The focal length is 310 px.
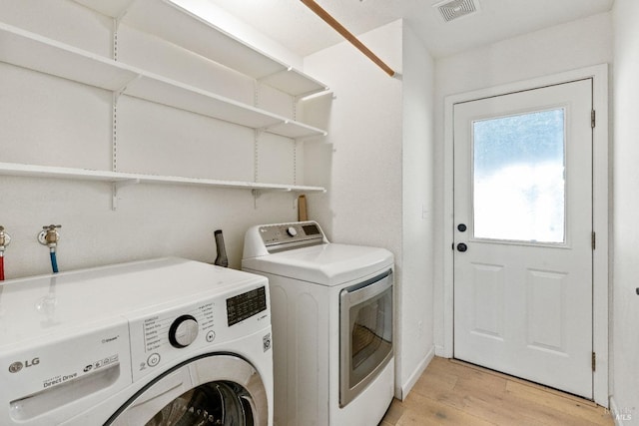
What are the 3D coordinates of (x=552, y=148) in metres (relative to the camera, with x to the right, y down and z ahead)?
(1.60, -0.45, 2.10)

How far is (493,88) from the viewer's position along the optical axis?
229 cm

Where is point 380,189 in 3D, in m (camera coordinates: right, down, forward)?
(0.41, -0.16, 2.05)

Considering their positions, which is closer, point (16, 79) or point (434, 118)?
point (16, 79)

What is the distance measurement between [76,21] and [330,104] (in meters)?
1.49

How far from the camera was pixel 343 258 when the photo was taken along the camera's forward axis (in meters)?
1.60

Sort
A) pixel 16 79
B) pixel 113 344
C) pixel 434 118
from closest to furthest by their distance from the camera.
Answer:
pixel 113 344 < pixel 16 79 < pixel 434 118

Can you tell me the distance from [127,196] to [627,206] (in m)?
2.49

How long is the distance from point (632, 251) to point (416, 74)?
160 cm

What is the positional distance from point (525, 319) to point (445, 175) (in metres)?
1.21

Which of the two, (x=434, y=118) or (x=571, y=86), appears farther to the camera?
(x=434, y=118)

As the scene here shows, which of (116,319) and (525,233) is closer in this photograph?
(116,319)

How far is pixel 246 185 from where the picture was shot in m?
1.63

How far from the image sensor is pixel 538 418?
181cm

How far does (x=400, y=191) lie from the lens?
6.47 ft

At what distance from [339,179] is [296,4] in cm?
111

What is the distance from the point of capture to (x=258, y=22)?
6.47 feet

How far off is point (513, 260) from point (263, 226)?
183 centimetres

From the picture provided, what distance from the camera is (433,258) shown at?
2.55m

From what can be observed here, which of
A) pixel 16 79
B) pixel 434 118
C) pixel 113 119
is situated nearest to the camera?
pixel 16 79

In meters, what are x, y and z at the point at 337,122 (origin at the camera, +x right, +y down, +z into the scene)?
(0.14, -0.67, 2.25)

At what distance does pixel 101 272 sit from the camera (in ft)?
4.10

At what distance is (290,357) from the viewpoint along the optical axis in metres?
1.51
